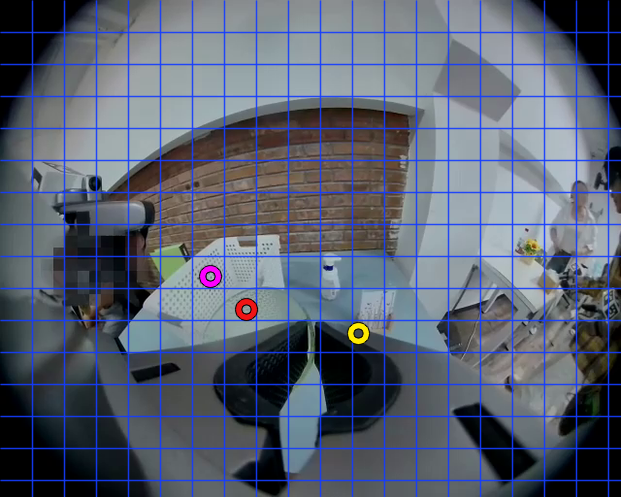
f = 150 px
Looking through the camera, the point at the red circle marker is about 0.12 m away.
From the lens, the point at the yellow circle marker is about 0.07 m away.
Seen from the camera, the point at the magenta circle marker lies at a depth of 0.44 m.
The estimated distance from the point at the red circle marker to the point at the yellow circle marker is 0.10 m.
